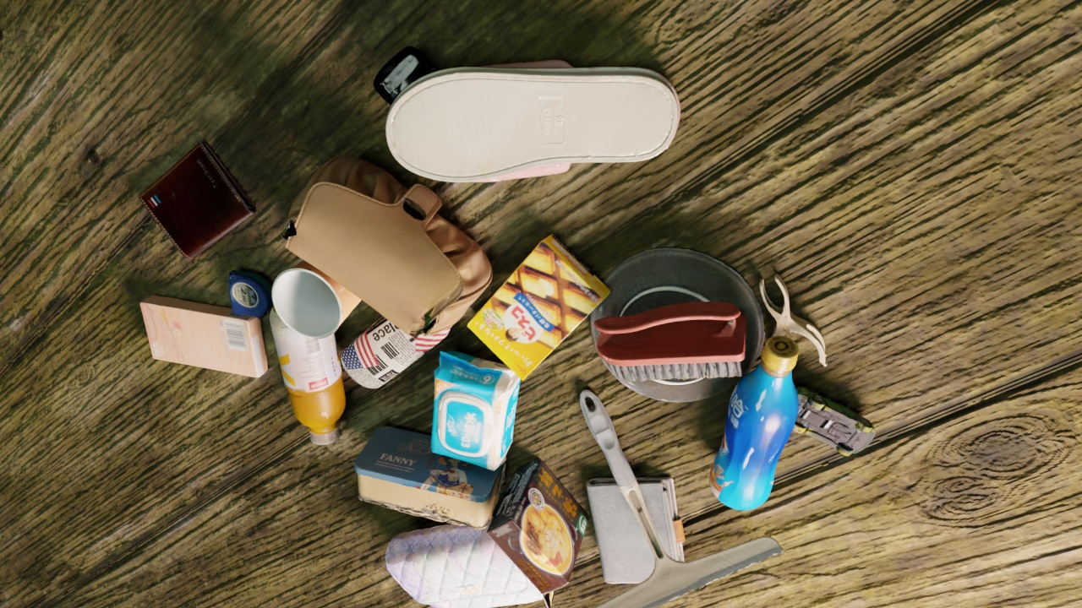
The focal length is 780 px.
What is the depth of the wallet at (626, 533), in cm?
91.3
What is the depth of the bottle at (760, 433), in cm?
76.4
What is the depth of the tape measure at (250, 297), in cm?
92.9
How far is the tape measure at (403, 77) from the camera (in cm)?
73.8
